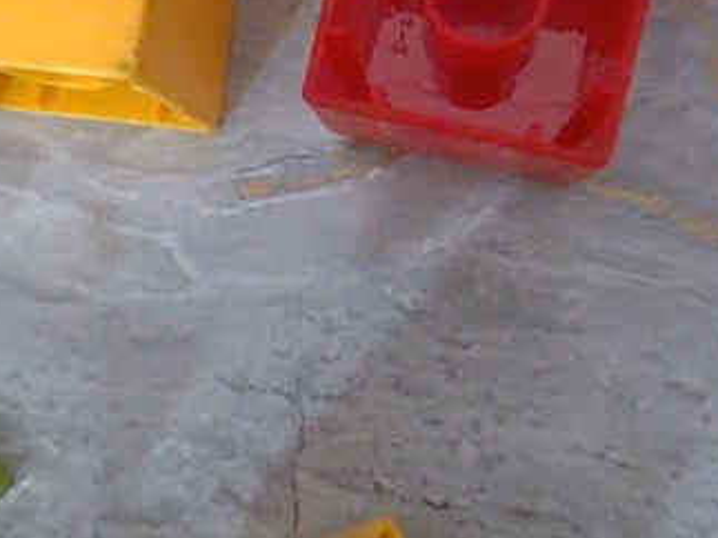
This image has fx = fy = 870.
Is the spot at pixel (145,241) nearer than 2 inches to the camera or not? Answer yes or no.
no
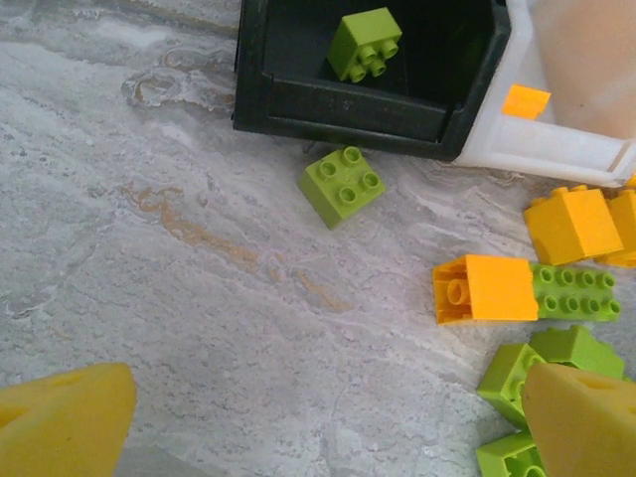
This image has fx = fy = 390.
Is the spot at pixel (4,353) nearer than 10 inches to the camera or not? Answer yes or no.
yes
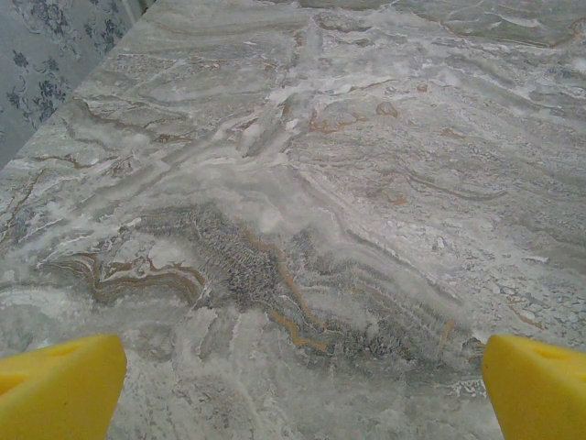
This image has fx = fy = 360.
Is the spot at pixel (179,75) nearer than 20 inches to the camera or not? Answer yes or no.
yes
